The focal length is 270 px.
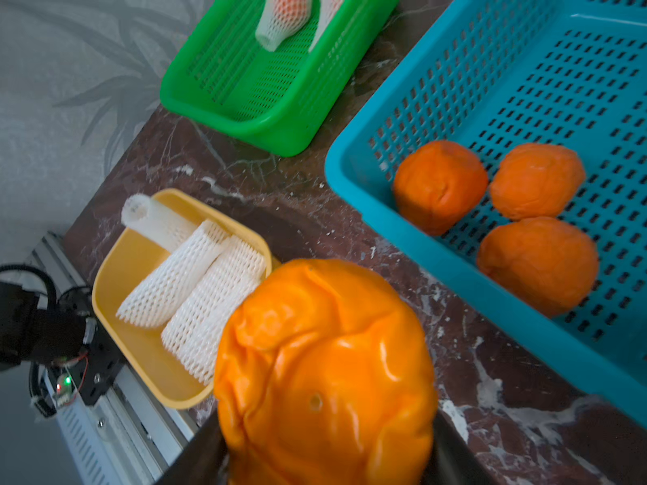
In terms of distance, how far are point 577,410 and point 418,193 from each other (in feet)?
0.590

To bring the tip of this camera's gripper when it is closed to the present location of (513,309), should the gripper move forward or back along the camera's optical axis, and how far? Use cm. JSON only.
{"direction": "forward", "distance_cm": 4.2}

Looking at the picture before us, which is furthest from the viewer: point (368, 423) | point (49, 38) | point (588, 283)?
point (49, 38)

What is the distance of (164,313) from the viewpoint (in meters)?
0.312

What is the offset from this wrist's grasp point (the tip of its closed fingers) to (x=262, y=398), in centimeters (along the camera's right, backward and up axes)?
(-1.5, 2.8, 1.5)

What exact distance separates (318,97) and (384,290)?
0.316m

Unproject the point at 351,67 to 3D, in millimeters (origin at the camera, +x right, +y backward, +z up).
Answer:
(38, -371, 221)

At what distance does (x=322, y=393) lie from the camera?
0.067 m

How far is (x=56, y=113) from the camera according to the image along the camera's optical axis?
0.519 meters

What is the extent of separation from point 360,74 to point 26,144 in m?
0.614

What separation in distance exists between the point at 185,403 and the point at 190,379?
42mm

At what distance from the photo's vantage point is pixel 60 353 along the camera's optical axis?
1.153ft

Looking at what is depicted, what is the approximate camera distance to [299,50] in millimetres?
455

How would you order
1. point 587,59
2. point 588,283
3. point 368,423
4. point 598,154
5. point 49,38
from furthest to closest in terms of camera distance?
point 49,38, point 587,59, point 598,154, point 588,283, point 368,423

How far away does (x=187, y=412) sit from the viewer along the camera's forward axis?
0.300 meters

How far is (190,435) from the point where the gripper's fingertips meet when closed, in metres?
0.276

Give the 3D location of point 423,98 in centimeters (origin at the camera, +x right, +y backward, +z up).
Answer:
(9.0, -24.6, 12.0)

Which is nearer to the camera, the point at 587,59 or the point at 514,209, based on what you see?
the point at 514,209

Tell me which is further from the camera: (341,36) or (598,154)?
(341,36)

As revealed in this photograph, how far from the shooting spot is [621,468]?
174mm

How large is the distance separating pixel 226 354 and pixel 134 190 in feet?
1.806

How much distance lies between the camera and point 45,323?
1.113 ft

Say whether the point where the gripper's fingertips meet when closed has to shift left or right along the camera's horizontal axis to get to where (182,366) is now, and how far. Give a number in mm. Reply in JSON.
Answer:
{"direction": "left", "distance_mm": 147}

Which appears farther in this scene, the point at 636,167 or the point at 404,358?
the point at 636,167

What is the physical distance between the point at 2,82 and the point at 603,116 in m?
0.833

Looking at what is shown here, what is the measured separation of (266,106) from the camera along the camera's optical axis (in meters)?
0.439

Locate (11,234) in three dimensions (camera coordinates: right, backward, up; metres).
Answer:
(-0.608, -0.526, 0.015)
